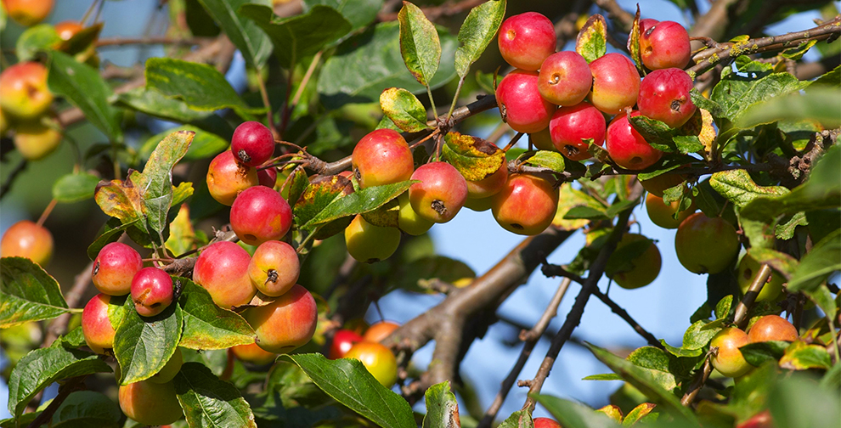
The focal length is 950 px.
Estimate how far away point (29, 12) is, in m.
0.782
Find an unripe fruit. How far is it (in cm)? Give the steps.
Position in the image: (285, 321)
Edges: (256, 339), (314, 302)
Span in the image = sqrt((314 - 256)^2 + (339 - 302)^2) = 69 px
Real span: about 2.8 cm
Distance from the camera = focal length * real span / span in the image = 950 * 2.8 / 69 = 38.6 cm
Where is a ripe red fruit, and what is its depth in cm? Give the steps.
Position in the image: (525, 205)
Edges: (493, 215), (557, 194)
Span in the image = sqrt((557 - 493)^2 + (215 - 194)^2) = 67 px
Real span: about 2.8 cm
Distance from the camera = focal length * real span / span in the image = 950 * 2.8 / 67 = 39.7 cm
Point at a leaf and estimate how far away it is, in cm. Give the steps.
Position in the image: (194, 85)
Edges: (146, 66), (263, 111)
Span in the image = sqrt((263 - 146)^2 + (111 - 66)^2) = 125 px
Real span: about 7.4 cm
Distance from the camera = focal length * real span / span in the image = 950 * 7.4 / 125 = 56.2 cm
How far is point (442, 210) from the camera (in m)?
0.369
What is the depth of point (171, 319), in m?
0.378
